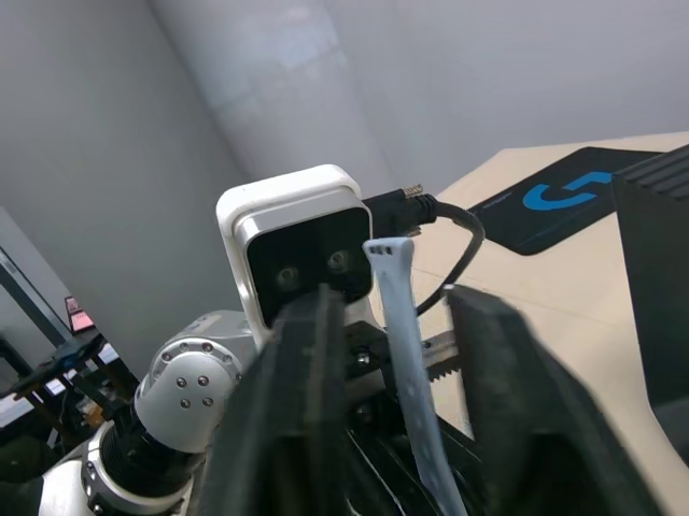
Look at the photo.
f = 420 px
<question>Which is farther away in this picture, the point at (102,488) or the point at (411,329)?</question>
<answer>point at (102,488)</answer>
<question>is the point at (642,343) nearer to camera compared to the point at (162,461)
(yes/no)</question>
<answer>no</answer>
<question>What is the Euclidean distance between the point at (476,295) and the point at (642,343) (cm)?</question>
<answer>22.6</answer>
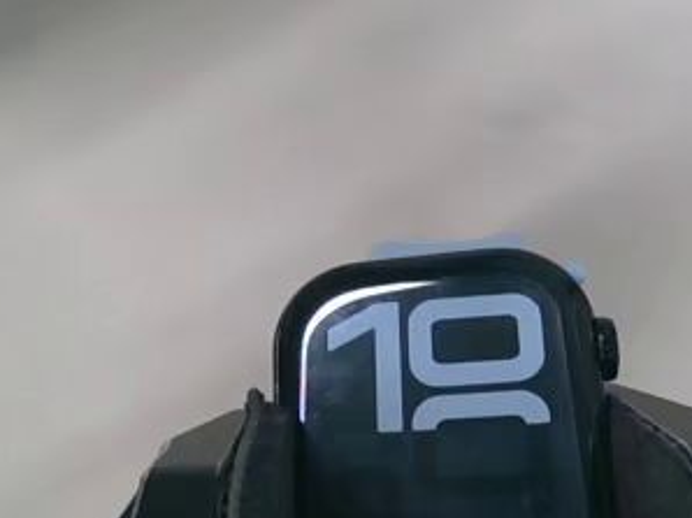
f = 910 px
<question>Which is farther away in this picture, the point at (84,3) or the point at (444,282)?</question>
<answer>point at (84,3)</answer>
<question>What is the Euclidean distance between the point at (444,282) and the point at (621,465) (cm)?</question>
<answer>2.7</answer>
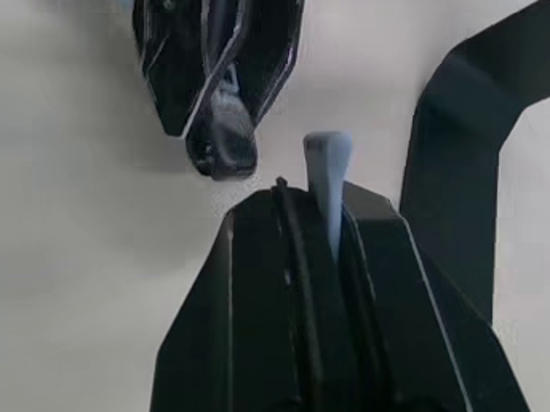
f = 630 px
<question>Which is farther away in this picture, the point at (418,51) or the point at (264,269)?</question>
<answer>point at (418,51)</answer>
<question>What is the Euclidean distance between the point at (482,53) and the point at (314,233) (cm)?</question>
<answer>22.3</answer>
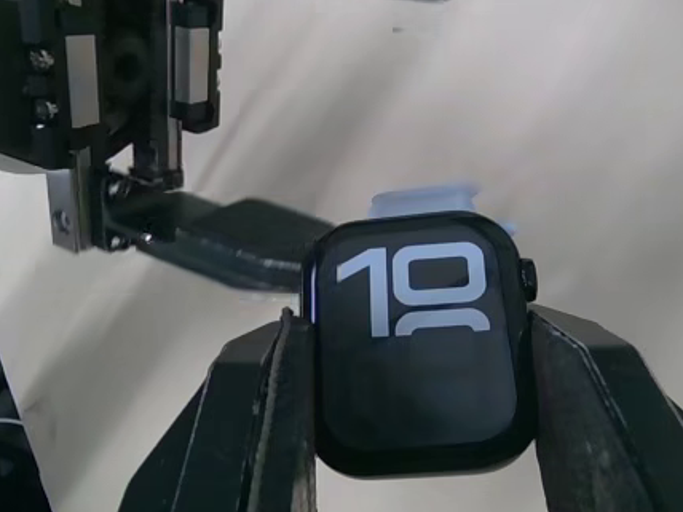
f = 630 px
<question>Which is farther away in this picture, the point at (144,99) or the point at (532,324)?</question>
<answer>point at (144,99)</answer>
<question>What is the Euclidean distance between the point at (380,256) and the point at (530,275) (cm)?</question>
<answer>2.4</answer>
